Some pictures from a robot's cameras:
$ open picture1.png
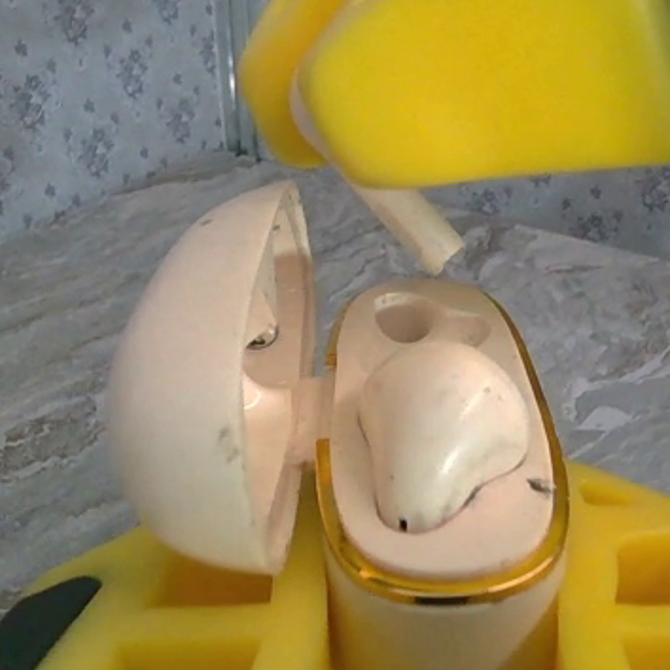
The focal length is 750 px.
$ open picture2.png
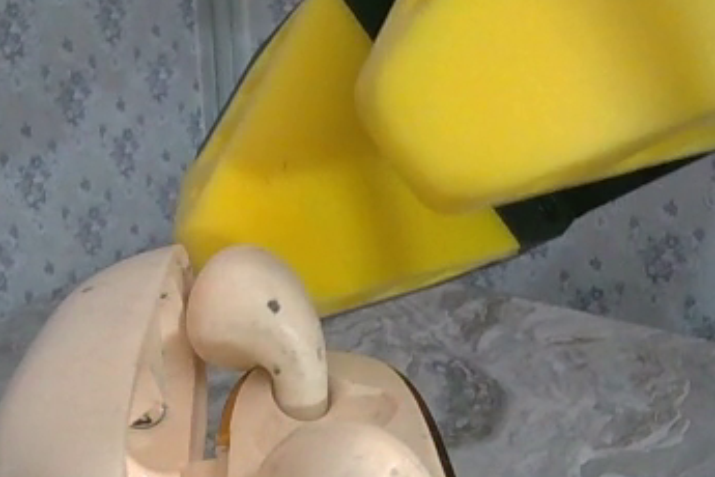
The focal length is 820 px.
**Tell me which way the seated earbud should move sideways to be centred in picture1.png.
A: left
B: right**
A: left

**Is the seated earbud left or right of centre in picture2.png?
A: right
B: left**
B: left

